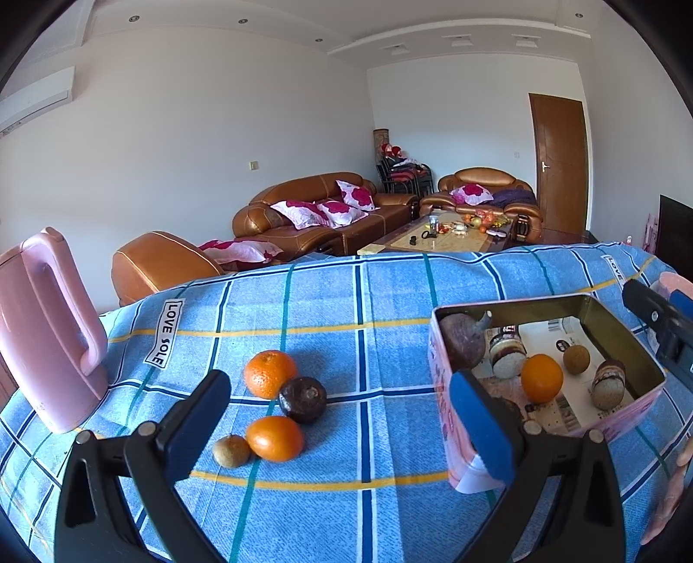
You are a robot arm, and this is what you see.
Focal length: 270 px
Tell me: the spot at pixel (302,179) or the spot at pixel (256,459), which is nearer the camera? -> the spot at pixel (256,459)
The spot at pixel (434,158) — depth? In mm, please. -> approximately 3585 mm
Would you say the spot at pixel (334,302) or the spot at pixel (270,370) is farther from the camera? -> the spot at pixel (334,302)
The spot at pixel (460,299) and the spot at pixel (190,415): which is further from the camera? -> the spot at pixel (460,299)
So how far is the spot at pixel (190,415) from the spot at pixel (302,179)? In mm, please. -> approximately 2943 mm
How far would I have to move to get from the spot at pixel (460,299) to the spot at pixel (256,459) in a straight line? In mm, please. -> approximately 241 mm
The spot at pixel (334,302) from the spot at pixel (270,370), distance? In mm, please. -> approximately 104 mm
